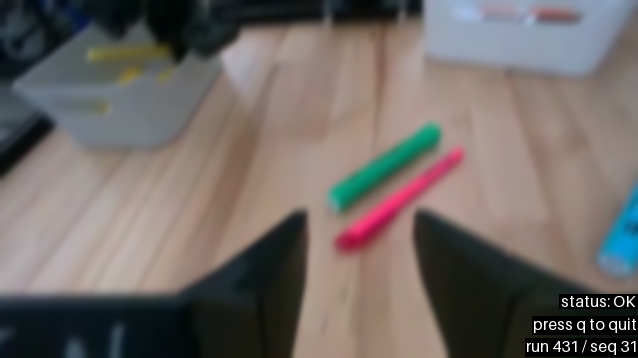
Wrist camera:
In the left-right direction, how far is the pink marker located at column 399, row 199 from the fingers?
1.6 in to the right.

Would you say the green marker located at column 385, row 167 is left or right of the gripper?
Right.

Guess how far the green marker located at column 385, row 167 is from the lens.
11.3 in.

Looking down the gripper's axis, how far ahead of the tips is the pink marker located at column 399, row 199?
5.8 in.

